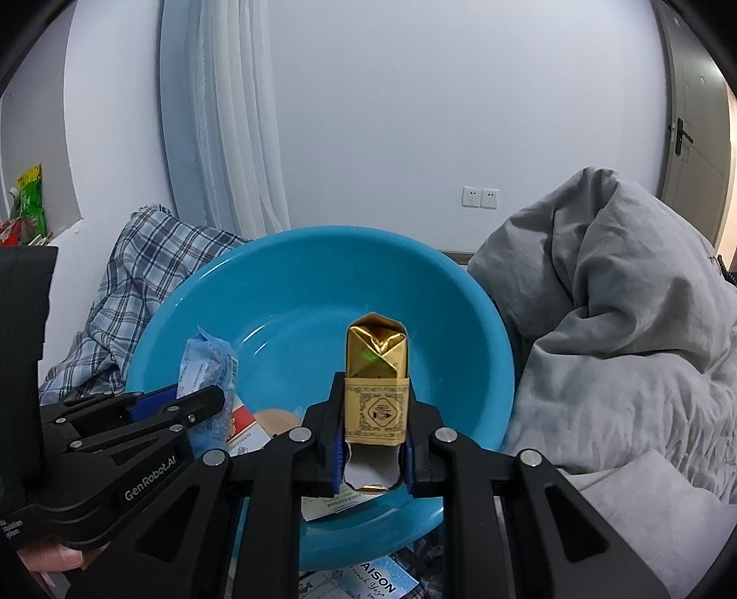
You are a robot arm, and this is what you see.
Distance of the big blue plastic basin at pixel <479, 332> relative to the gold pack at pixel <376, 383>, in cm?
16.2 centimetres
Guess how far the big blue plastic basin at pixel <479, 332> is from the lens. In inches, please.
8.7 inches
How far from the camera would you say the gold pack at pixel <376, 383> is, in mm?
87 millimetres
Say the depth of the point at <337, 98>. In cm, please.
91.8 centimetres
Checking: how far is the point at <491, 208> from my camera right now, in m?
1.155 metres
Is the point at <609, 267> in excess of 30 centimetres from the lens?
no
